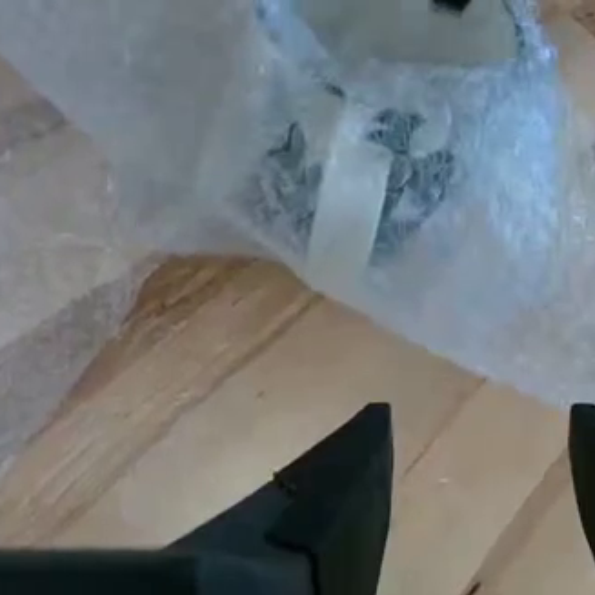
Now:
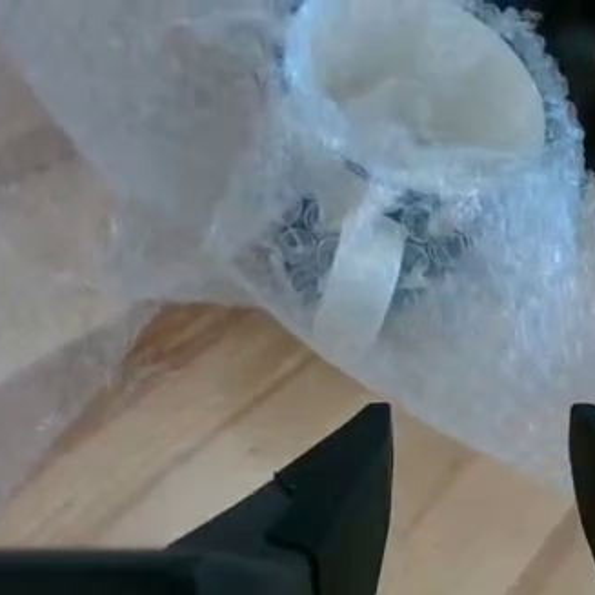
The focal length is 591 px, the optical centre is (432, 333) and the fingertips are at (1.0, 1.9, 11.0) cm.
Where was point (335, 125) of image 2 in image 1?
[312, 48]
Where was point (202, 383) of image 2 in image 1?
[207, 331]
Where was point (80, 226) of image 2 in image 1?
[78, 188]
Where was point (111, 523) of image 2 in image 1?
[125, 471]
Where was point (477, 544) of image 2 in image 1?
[481, 478]
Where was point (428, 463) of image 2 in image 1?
[433, 400]
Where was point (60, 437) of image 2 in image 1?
[75, 386]
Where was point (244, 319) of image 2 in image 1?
[244, 269]
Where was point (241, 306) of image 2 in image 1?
[240, 257]
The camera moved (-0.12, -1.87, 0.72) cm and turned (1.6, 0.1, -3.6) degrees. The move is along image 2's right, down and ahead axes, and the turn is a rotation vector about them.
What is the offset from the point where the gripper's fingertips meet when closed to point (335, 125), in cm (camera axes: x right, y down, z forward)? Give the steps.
Same point in image 1: (312, 48)
Lens distortion: small
Without the rotation = (312, 48) rotated by (-1.6, -0.1, 3.6) degrees = (330, 61)
Disparity in y = 61 - 125 = -64 px
Pixels from centre = 61 - 333 = -272 px
Depth = (focal length · move down - pixels from centre · move ahead) / disparity = (591 · (-1.87) - (-272) · 0.72) / (-64) = (-1105.17 - (-195.84)) / (-64) = -909.33 / (-64) = 14.2 cm
Right of the camera = (x - centre x) · depth / focal length = (335 - 432) · 14.2 / 591 = -2.3 cm
Down from the camera = (y - centre y) · depth / focal length = (125 - 333) · 14.2 / 591 = -5.0 cm
Offset = (right, down, depth) - fingertips = (-2.3, -5.0, 14.2) - (1.0, 1.9, 11.0) = (-3.3, -6.9, 3.2) cm
Between the fingers? no
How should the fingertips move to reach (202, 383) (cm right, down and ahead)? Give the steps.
Same point in image 1: (207, 331)
Lens distortion: small
Without the rotation = (207, 331) rotated by (-1.6, -0.1, 3.6) degrees = (206, 333)
Disparity in y = 333 - 383 = -50 px
Pixels from centre = 333 - 333 = 0 px
Depth = (focal length · move down - pixels from centre · move ahead) / disparity = (591 · (-1.87) - 0 · 0.72) / (-50) = (-1105.17 - 0) / (-50) = -1105.17 / (-50) = 22.1 cm
Right of the camera = (x - centre x) · depth / focal length = (202 - 432) · 22.1 / 591 = -8.6 cm
Down from the camera = (y - centre y) · depth / focal length = (383 - 333) · 22.1 / 591 = 1.9 cm
Offset = (right, down, depth) - fingertips = (-8.6, 1.9, 22.1) - (1.0, 1.9, 11.0) = (-9.6, 0.0, 11.1) cm
Between the fingers? no
